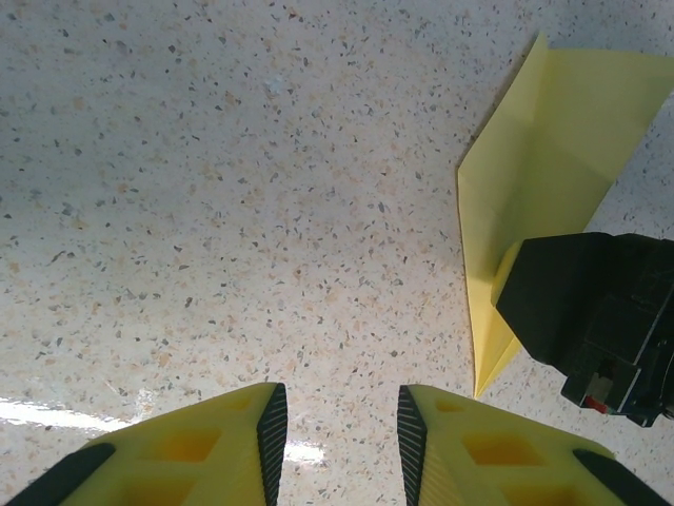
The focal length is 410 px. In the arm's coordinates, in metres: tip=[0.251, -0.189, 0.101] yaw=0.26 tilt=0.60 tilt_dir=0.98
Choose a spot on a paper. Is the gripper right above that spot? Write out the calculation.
Paper: at (574, 115)
Spot straight below the gripper: (244, 315)
Gap right in the picture ≈ 0.178 m
Gap up in the picture ≈ 0.098 m
Picture right, in the arm's axes = (cos(yaw), sin(yaw)) = (cos(0.26), sin(0.26)) = (0.966, 0.257)
Picture up, in the arm's axes = (-sin(yaw), cos(yaw)) = (-0.257, 0.966)
Move = gap right · picture right + gap up · picture up = 0.178 · (0.966, 0.257) + 0.098 · (-0.257, 0.966) = (0.147, 0.140) m
New position = tip + move = (0.251, -0.189) + (0.147, 0.140) = (0.398, -0.049) m
Distance to move = √(0.147² + 0.140²) = 0.203 m
Lined up (within 0.02 m)? 0.203 ≥ 0.02, so no
